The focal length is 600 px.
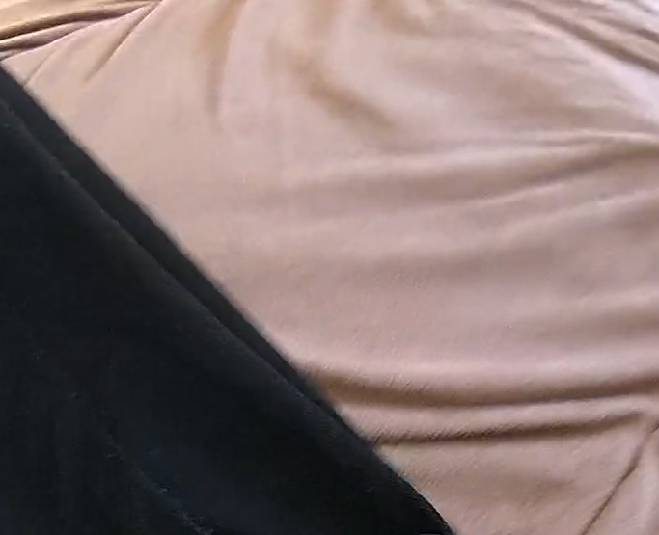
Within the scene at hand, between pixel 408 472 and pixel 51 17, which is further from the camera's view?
pixel 51 17

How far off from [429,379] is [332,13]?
0.217 metres

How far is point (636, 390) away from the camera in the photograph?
0.202m

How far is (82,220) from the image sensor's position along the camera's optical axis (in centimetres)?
18.9

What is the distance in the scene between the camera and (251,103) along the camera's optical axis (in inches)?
10.54

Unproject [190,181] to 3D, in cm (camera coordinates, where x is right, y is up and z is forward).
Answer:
(-5.4, 3.5, 23.6)

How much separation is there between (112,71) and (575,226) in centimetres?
22.3

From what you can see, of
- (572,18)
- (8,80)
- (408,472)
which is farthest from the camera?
(572,18)

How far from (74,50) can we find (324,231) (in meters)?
0.178

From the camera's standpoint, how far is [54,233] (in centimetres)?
18.7

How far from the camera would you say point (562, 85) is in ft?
0.997

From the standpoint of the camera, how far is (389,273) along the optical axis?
0.718 ft

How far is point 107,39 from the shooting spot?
0.295m

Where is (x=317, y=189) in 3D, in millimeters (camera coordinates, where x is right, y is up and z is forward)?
(-5, 30, 240)

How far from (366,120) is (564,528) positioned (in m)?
0.184

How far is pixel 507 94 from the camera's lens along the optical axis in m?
0.291

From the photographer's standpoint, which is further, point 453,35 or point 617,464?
point 453,35

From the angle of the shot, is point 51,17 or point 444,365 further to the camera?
point 51,17

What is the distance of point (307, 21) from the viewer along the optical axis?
12.25 inches

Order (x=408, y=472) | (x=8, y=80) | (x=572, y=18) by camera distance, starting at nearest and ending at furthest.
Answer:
(x=408, y=472) < (x=8, y=80) < (x=572, y=18)

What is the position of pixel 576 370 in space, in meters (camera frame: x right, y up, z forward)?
(0.087, -0.035, 0.204)
